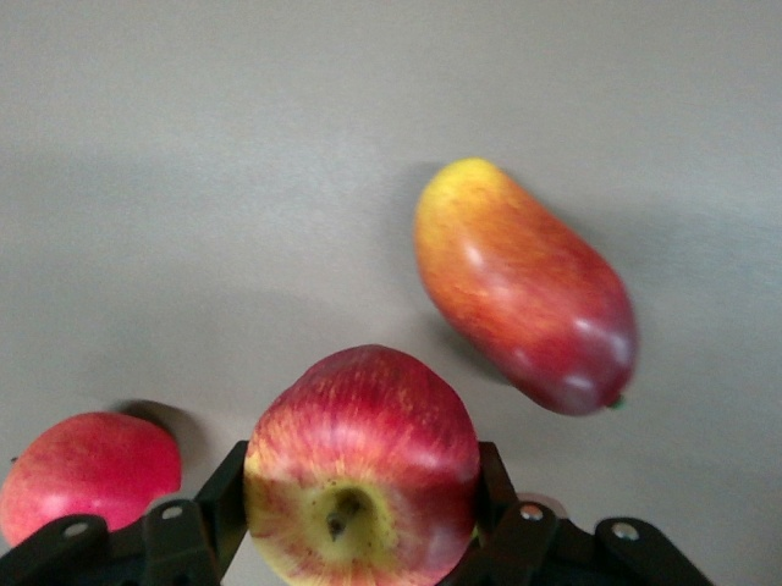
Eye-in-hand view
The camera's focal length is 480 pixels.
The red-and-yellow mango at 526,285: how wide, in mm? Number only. 60
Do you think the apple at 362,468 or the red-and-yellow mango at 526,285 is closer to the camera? apple
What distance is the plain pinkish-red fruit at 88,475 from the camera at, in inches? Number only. 8.6
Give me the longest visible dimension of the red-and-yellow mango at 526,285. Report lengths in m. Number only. 0.115
